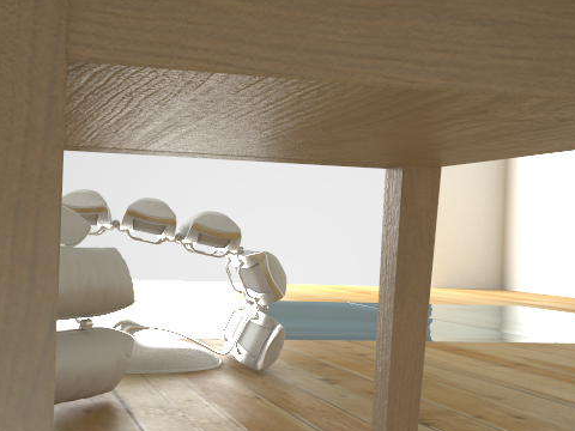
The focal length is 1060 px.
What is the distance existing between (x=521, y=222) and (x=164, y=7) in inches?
346

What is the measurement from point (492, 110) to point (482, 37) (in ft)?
0.21

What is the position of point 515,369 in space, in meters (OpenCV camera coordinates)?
(0.63, 0.42, 2.91)

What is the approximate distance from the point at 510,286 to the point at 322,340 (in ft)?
19.1

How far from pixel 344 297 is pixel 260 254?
4.25m

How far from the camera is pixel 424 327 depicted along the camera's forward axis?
0.91 metres

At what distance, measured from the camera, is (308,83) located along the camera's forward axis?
0.46 m

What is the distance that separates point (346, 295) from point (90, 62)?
6.73 metres

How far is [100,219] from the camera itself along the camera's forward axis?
2.53m

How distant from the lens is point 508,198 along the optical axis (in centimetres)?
925

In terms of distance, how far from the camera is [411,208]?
895mm

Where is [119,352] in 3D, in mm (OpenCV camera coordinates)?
(-323, 263, 2032)

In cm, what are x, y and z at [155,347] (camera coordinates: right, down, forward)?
(-33, 33, 265)

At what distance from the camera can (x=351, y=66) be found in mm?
458

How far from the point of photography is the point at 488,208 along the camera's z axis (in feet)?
30.4

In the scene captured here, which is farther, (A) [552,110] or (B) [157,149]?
(B) [157,149]

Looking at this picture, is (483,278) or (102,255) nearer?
(102,255)

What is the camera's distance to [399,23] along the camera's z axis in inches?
18.3

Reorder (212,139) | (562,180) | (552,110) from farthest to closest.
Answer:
(562,180) → (212,139) → (552,110)

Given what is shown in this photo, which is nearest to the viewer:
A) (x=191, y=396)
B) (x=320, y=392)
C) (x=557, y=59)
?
(x=557, y=59)

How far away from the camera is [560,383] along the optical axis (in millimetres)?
2619

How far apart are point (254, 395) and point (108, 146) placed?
58.1 inches

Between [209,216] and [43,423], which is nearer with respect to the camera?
[43,423]
